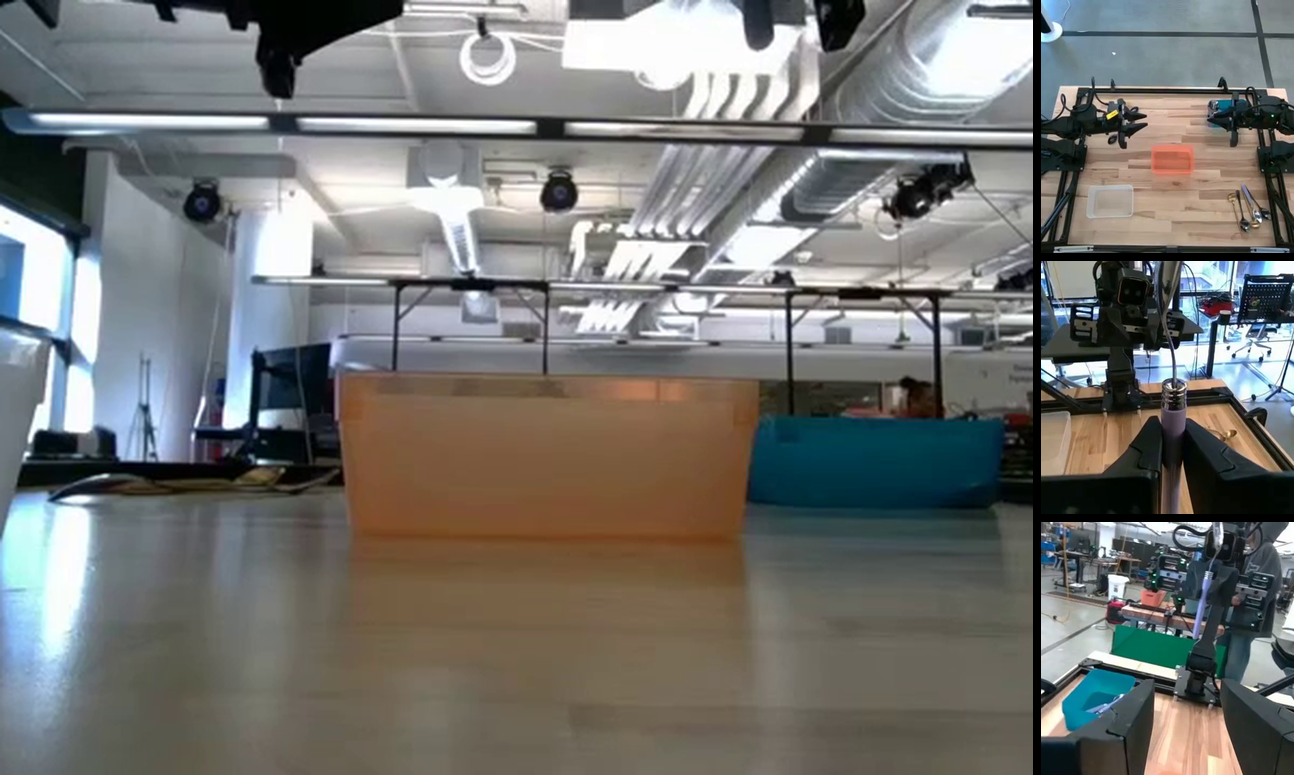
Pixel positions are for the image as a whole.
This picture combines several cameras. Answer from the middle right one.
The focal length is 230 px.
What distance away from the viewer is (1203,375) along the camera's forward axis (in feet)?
9.599

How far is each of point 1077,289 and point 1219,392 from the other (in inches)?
106.29

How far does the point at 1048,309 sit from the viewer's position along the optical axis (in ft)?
6.381

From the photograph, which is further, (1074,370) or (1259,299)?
(1074,370)

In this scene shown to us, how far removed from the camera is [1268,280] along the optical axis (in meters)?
2.084

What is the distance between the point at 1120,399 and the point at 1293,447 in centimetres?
166.3

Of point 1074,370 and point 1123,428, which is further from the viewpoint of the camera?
point 1074,370

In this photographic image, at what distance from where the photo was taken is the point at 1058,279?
8.868 feet

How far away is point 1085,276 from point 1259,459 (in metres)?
2.954

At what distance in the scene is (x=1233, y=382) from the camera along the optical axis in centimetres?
281.4

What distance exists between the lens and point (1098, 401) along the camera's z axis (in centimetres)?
75.3

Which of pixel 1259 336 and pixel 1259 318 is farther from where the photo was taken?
pixel 1259 336

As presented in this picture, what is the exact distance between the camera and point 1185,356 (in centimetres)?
334.2

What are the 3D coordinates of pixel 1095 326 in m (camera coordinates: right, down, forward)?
(-0.110, -0.095, 0.345)

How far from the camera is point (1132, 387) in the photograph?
2.466ft

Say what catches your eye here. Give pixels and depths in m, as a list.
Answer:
- pale purple handle (1172,433): 0.091 m

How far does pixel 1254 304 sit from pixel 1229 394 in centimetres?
167.4

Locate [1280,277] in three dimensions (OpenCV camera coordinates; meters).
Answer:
(1.014, -0.994, 2.093)
